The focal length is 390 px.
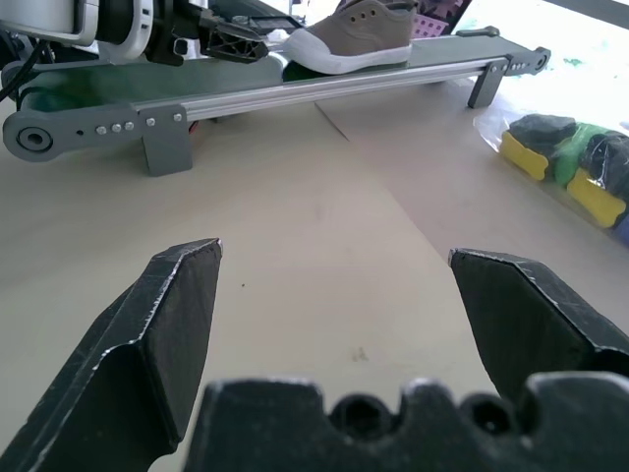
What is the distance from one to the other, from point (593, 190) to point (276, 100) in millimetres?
316

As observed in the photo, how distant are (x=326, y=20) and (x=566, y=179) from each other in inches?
11.53

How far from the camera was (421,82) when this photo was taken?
0.447 metres

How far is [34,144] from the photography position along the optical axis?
285 millimetres

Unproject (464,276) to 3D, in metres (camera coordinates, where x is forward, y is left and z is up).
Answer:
(0.097, -0.038, -0.011)

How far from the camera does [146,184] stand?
362 mm

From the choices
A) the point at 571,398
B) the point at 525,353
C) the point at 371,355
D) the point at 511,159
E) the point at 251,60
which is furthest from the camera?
the point at 511,159

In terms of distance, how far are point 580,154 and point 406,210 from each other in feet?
0.599

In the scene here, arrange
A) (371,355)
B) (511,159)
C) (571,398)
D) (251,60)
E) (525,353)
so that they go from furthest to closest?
(511,159) → (251,60) → (371,355) → (525,353) → (571,398)

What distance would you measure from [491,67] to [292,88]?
303mm

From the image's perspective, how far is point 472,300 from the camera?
0.308ft

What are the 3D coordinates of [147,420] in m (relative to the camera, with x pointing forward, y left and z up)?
(0.064, 0.027, -0.031)

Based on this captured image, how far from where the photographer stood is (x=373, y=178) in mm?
417

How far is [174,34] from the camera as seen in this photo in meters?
0.294

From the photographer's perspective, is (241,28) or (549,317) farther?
(241,28)

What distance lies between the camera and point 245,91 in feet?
1.131

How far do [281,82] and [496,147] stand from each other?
27.6 cm

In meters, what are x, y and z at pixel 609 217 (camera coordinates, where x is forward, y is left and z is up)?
(0.366, -0.282, 0.016)

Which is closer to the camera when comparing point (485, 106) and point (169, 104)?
point (169, 104)

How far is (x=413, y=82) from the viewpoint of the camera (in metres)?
0.442

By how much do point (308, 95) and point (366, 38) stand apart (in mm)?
88

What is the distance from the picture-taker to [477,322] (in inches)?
3.63

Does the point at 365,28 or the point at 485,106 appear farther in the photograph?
the point at 485,106
